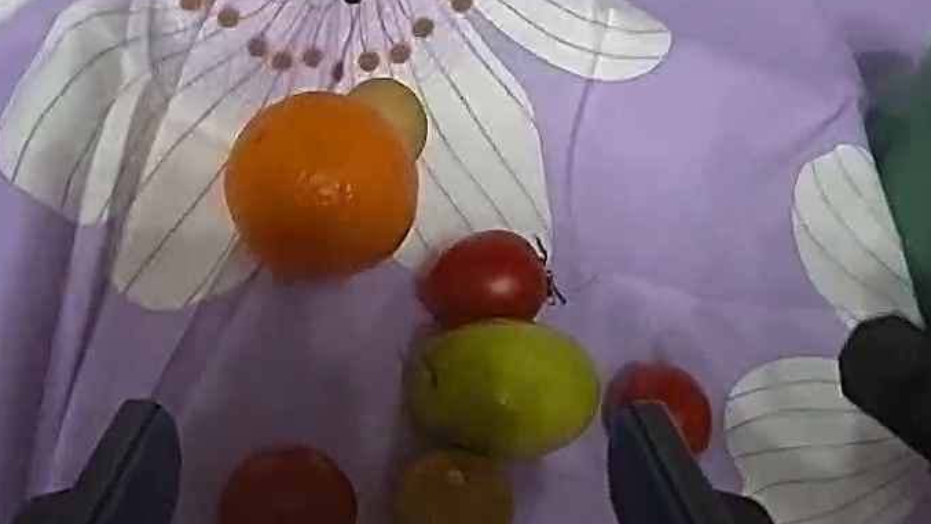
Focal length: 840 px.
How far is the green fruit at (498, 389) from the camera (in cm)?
19.7
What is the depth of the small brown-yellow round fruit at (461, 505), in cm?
18.6
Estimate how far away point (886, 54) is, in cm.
38.9
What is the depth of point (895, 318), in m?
0.14
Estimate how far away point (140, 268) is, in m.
0.19
